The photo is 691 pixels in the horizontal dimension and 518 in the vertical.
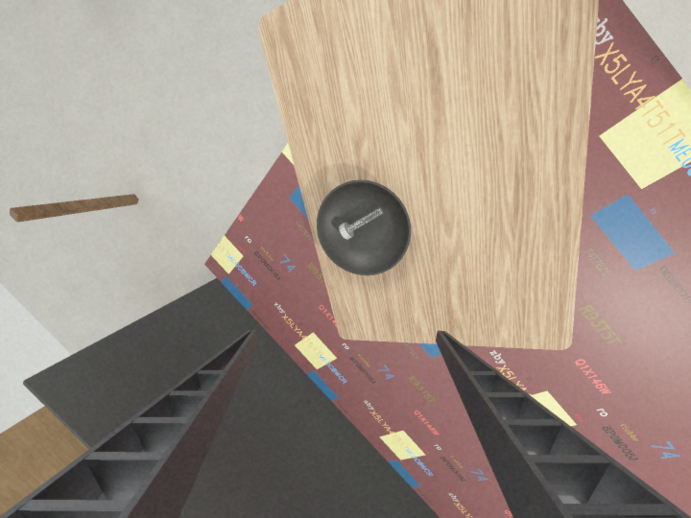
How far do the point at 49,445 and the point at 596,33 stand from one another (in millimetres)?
2155

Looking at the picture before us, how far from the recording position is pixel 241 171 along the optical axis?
127.7 cm

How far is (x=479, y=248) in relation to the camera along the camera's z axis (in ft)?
1.048

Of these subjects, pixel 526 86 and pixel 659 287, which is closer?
pixel 526 86

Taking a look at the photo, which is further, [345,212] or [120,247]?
[120,247]

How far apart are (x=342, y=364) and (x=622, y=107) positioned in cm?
51.1

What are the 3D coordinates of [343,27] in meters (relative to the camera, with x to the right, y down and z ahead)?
(-0.003, -0.271, 0.283)

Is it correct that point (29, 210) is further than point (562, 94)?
Yes

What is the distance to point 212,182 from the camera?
4.492ft

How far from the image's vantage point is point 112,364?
46.5 cm

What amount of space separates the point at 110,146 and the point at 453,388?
222.4 centimetres

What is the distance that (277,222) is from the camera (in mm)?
413

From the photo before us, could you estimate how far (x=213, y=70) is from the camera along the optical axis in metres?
1.132

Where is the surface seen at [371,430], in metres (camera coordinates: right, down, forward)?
(0.057, 0.370, 0.524)

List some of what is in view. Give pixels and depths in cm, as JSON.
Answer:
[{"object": "bolt", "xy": [348, 229], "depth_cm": 35.0}, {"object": "bowl", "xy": [371, 237], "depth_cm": 36.0}]

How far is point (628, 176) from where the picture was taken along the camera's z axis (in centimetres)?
24.7

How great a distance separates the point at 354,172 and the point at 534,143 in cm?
20.6

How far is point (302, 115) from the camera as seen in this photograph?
0.335 metres
